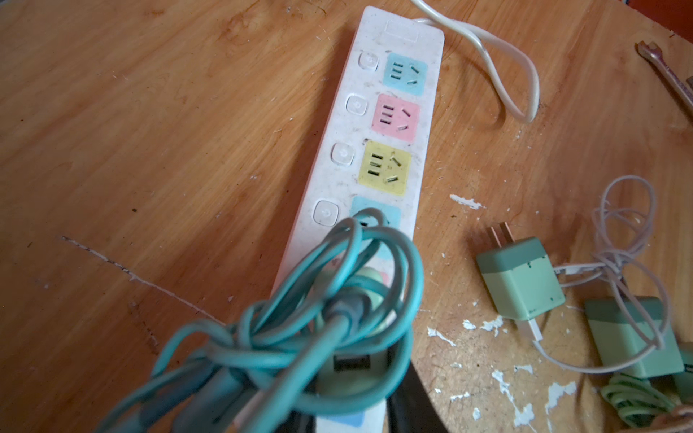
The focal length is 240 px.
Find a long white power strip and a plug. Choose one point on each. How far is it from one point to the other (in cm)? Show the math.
Long white power strip: at (366, 172), depth ≈ 17.1 cm
Plug: at (516, 268), depth ≈ 16.9 cm
Offset in the image plane ≈ 12.1 cm
Depth offset = 17.1 − 16.9 = 0.2 cm
Distance = √(offset in the image plane² + depth offset²) = √(12.1² + 0.2²) = 12.1 cm
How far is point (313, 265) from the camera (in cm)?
8.7
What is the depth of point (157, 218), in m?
0.173
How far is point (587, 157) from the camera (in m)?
0.240
